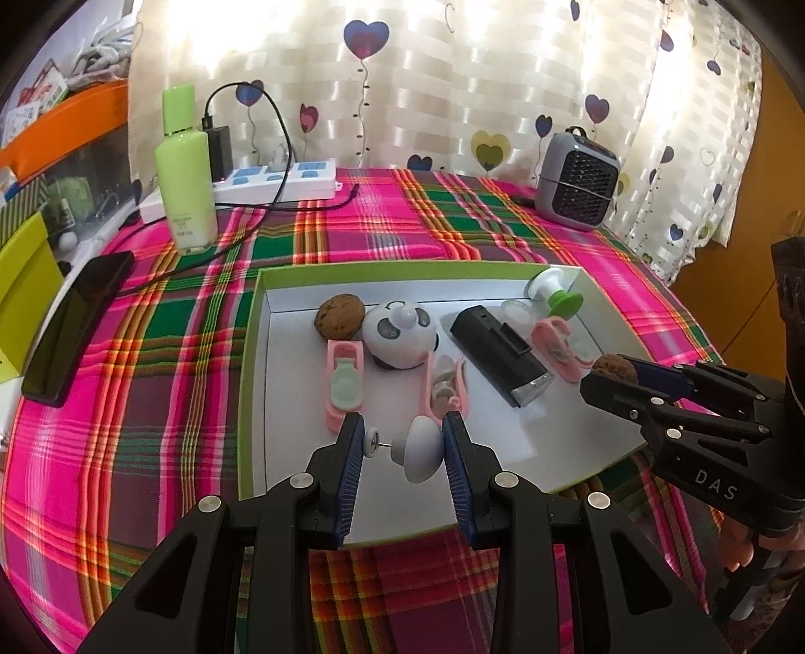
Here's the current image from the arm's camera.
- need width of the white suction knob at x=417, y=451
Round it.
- 0.02 meters
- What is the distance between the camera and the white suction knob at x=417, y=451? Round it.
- 0.10 meters
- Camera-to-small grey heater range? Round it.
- 0.31 meters
